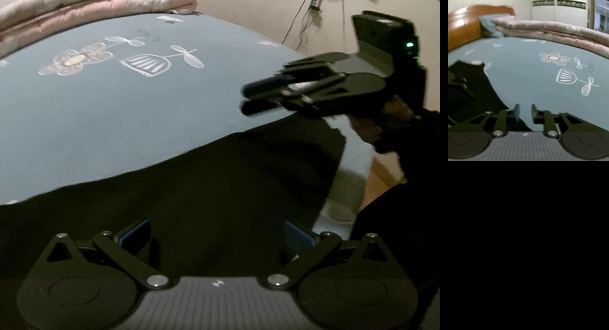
Question: Please report the distance between the lens and the sheet located at (528,74). Measure in cm. No need to be exact. Answer in JSON.
Answer: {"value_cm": 36}

Question: Please report the distance between the lens and the folded pink quilt located at (566,33). Measure in cm. No need to be exact. Answer in JSON.
Answer: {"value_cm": 71}

Question: Please report the distance between the lens and the wooden headboard located at (457,27). Measure in cm. No need to be exact. Answer in JSON.
Answer: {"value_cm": 85}

Question: Please report the distance between the lens and point (541,43). Measure in cm. No need to be exact. Answer in JSON.
Answer: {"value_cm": 75}

Question: Please report the distance between the lens and the blue pillow located at (488,26). Measure in cm. No need to be exact. Answer in JSON.
Answer: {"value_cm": 109}

Question: Please report the distance between the lens and the black garment located at (473,80). Measure in cm. No need to be exact. Answer in JSON.
Answer: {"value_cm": 33}

Question: What's the camera's distance to point (598,49) (cm)? No need to be exact. Answer in JSON.
Answer: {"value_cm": 56}

